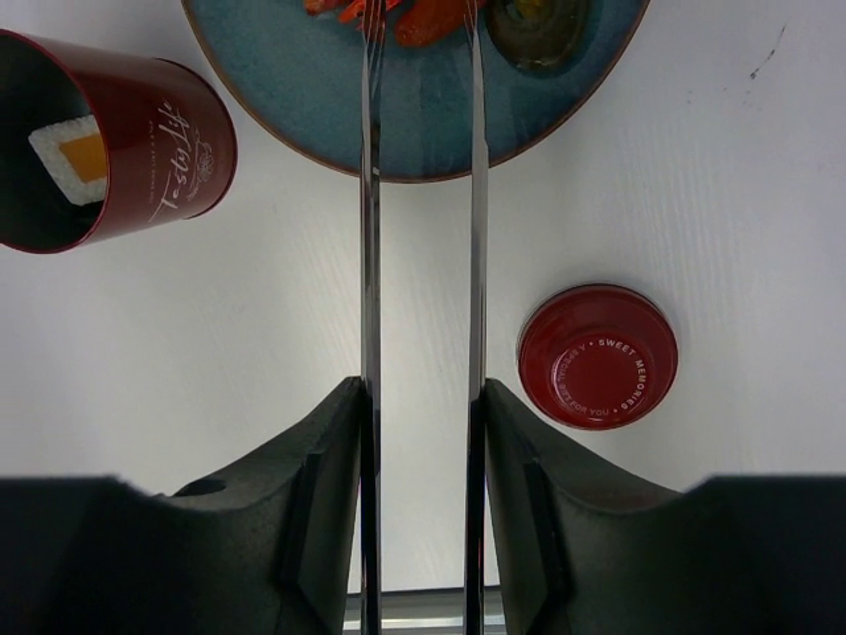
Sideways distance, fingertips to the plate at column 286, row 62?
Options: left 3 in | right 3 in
left 3 in
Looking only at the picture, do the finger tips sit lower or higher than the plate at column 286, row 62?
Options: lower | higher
lower
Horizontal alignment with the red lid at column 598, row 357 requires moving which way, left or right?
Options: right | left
right
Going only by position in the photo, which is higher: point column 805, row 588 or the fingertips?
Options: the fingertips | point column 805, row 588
the fingertips
